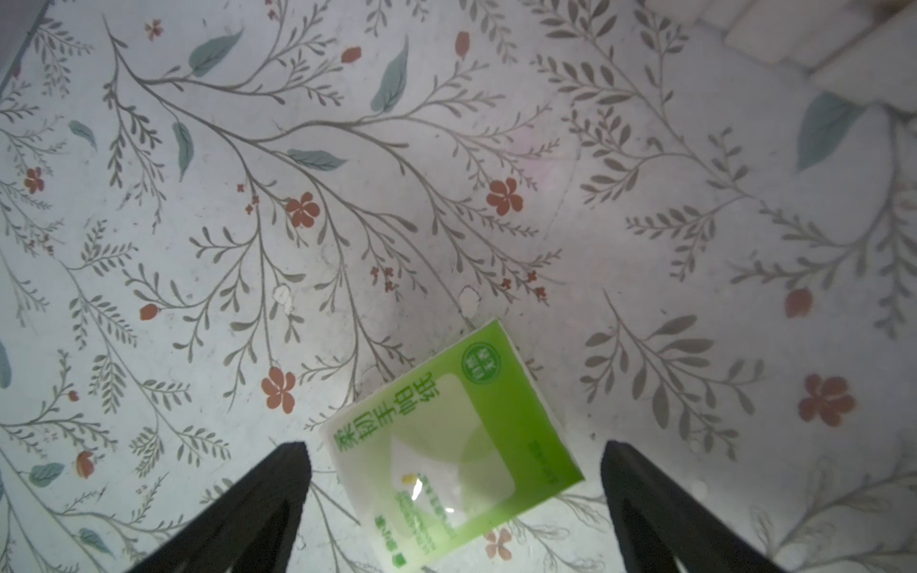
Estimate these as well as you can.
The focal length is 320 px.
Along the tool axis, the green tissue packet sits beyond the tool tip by 0.3 inches.
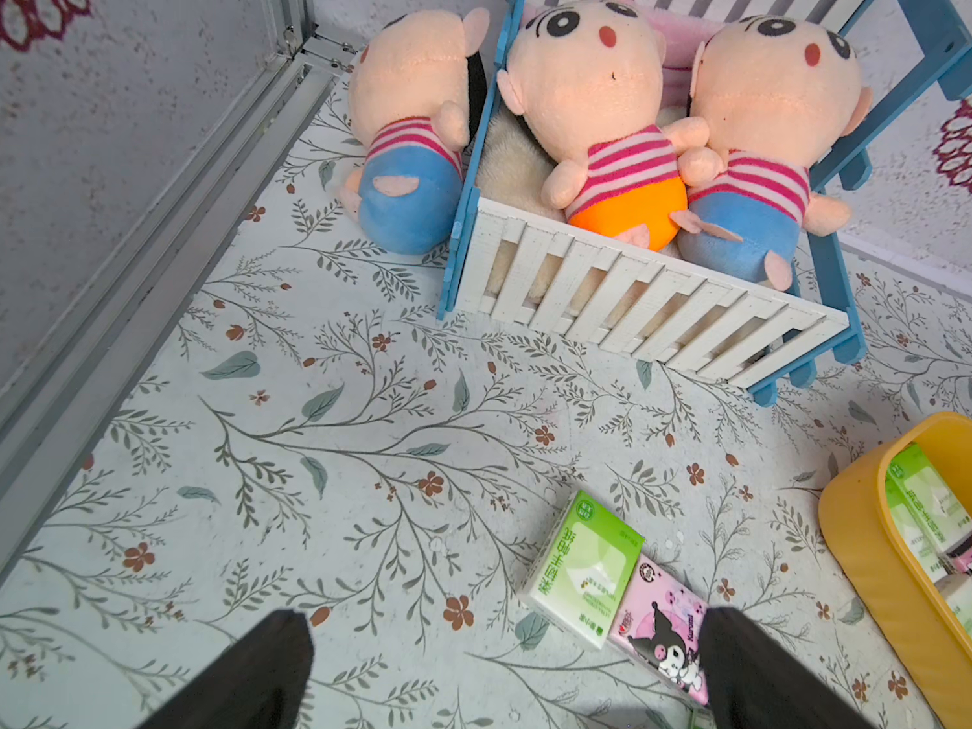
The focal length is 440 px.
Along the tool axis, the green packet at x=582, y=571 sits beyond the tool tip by 5.0 inches.
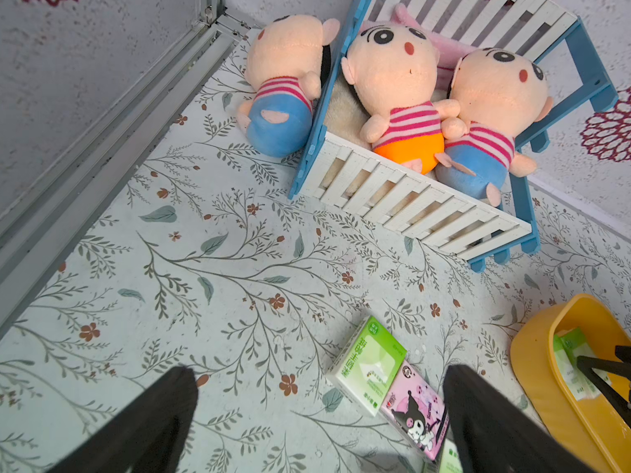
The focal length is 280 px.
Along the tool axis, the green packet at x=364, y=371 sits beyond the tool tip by 4.7 inches.
